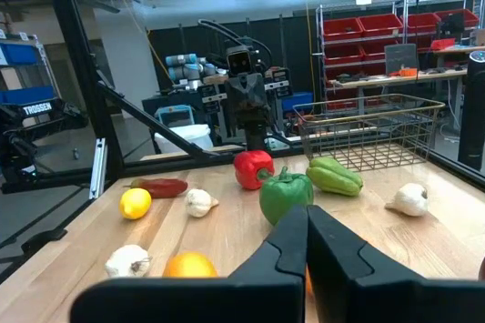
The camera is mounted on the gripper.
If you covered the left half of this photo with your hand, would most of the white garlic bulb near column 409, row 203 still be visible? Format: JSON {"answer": "yes"}
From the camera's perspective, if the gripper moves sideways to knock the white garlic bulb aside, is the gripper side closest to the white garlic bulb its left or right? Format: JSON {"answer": "right"}
